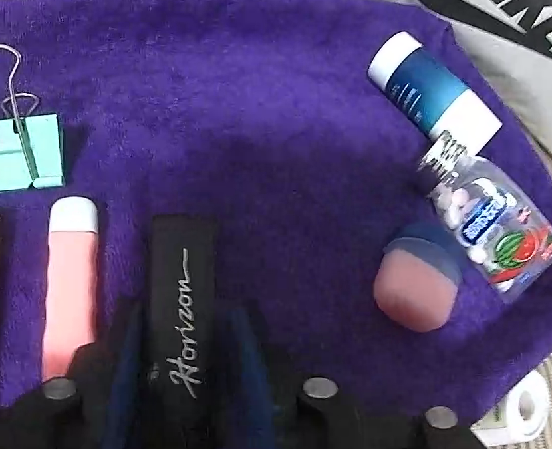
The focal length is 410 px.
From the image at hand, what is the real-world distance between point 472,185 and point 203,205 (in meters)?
0.116

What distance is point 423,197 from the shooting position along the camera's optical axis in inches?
7.40

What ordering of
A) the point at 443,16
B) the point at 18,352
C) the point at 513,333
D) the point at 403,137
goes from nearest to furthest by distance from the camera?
1. the point at 18,352
2. the point at 513,333
3. the point at 403,137
4. the point at 443,16

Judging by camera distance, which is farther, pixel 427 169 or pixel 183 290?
pixel 427 169

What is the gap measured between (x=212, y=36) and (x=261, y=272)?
12.1 cm

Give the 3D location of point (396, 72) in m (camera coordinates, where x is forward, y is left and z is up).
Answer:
(0.201, -0.067, 0.078)

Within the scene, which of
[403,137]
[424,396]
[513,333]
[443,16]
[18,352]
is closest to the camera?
[18,352]

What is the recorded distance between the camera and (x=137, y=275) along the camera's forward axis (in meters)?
0.128

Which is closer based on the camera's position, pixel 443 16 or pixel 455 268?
pixel 455 268

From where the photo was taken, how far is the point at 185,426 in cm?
10.3

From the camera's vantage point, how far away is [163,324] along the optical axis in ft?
0.375

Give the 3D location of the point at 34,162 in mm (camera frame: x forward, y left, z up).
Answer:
(125, 85, 22)

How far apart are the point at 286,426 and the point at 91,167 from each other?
0.380ft

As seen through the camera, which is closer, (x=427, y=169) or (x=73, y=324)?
(x=73, y=324)

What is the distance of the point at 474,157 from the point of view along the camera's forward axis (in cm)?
17.2

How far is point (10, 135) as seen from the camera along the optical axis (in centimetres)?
11.8

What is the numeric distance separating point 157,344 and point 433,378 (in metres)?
0.105

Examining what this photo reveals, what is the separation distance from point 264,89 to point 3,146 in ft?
0.402

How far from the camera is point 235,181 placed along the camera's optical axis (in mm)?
160

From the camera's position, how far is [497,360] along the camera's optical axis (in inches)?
5.34

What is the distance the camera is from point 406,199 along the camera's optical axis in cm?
18.6

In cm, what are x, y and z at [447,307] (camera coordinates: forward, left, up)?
(14.7, -6.8, -3.2)
